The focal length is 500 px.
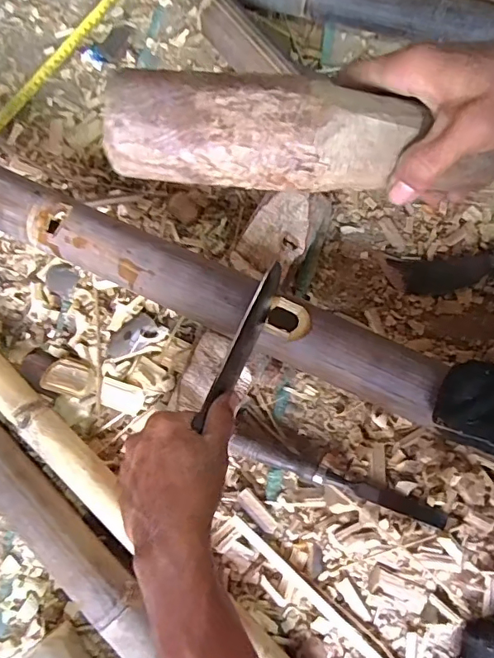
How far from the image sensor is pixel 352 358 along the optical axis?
1.546ft

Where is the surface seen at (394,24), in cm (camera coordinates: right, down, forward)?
(17.9, -36.6, 61.0)

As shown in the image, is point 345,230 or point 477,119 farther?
point 345,230

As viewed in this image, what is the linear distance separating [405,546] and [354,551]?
0.053 meters

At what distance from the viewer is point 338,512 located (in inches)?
20.65

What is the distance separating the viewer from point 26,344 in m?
0.586

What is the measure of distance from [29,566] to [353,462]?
368mm

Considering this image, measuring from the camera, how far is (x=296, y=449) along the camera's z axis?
1.788 feet

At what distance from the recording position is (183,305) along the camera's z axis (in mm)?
495

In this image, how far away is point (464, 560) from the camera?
1.657 ft

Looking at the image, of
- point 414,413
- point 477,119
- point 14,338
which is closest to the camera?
point 477,119

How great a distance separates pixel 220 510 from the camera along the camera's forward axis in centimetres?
53.6

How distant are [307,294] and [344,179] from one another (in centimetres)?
26.6

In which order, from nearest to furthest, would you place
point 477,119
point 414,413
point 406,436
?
1. point 477,119
2. point 414,413
3. point 406,436

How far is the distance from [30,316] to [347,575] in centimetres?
46.2

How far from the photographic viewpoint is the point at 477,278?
0.567m

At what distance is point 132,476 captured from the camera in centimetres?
38.5

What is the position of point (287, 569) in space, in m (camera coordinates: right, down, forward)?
(0.042, 0.252, 0.509)

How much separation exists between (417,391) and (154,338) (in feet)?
0.955

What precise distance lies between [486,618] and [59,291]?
591 mm

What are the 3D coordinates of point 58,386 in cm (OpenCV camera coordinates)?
(-20.6, 6.5, 54.8)

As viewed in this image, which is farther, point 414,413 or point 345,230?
point 345,230

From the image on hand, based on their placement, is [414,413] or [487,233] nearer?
[414,413]
